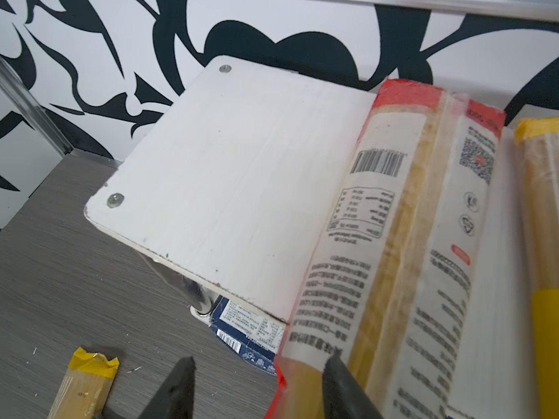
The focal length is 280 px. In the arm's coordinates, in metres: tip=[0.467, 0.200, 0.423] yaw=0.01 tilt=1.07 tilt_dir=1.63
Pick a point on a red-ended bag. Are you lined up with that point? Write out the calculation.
Red-ended bag: pixel (389, 225)
Where the gripper would land, going straight down: (268, 386)
Offset right in the picture ≈ 0.067 m
Offset up in the picture ≈ 0.064 m
Picture right, in the arm's axes = (cos(yaw), sin(yaw)) = (cos(0.01), sin(0.01)) = (1.000, 0.010)
Picture up, in the arm's axes = (-sin(yaw), cos(yaw)) = (-0.010, 1.000)
Move = offset right × picture right + offset up × picture up = 0.067 × (1.000, 0.010) + 0.064 × (-0.010, 1.000) = (0.066, 0.065) m
Goal = tip + move = (0.467, 0.200) + (0.066, 0.065) = (0.533, 0.265) m
Length of the move = √(0.066² + 0.065²) = 0.093 m
Lined up (within 0.02 m)? 0.093 ≥ 0.02, so no
